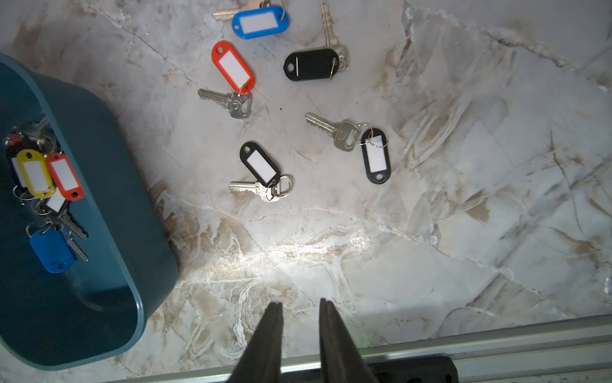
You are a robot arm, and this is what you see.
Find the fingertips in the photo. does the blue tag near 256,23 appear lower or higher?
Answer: higher
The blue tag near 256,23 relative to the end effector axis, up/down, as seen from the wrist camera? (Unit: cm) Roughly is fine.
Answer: 12 up
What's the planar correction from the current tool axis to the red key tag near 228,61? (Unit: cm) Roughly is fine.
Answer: 7 left; 10 up
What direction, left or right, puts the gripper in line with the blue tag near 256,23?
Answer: left
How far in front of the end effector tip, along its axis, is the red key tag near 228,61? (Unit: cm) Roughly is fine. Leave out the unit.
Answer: 16
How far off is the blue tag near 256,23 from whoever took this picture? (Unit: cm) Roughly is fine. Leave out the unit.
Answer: 18
